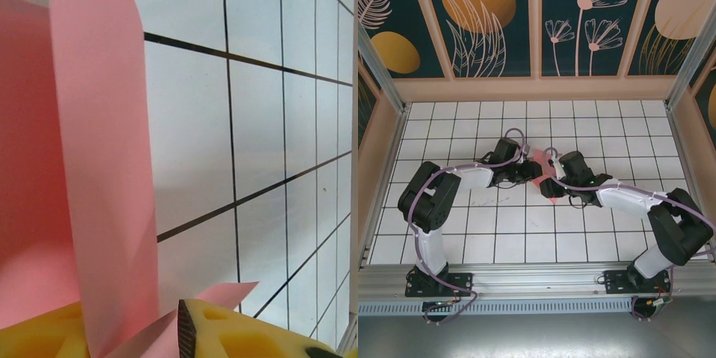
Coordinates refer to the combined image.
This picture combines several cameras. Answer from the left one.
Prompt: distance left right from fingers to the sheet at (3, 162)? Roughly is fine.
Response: Probably 5 cm left.

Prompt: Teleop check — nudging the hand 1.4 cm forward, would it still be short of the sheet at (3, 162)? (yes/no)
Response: yes

